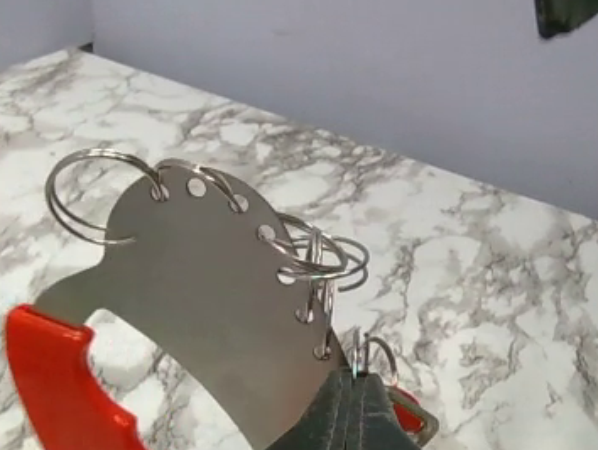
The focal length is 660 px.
From the camera's viewpoint, the farther of the spot at pixel x=374, y=440 and the spot at pixel x=218, y=415 is the spot at pixel x=218, y=415.
The estimated depth of the spot at pixel x=565, y=398 from the camera is 431 mm.
The distance from the spot at pixel x=463, y=268 to the spot at pixel x=374, y=440 is 476 mm.
Weighing the spot at pixel x=284, y=117 against the spot at pixel x=463, y=268 for camera distance, the nearer is the spot at pixel x=463, y=268.
Of the spot at pixel x=26, y=156 and the spot at pixel x=521, y=442, the one farther from the camera is the spot at pixel x=26, y=156.
